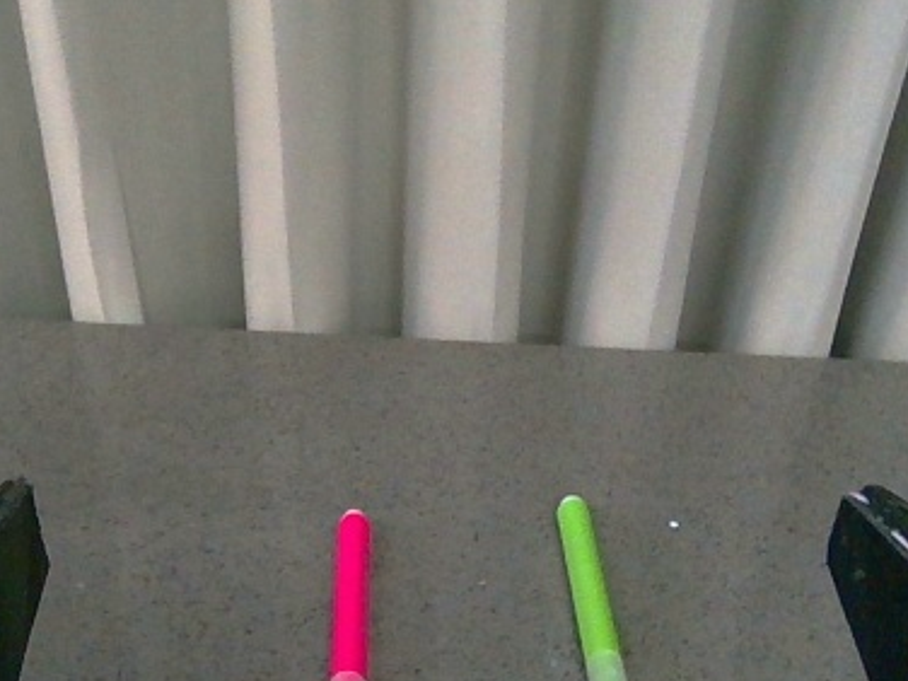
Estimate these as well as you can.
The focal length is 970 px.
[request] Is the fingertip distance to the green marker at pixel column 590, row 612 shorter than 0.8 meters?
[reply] yes
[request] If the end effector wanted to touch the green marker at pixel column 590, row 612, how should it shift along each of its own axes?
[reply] right 0.101 meters, then down 0.264 meters, then forward 0.222 meters
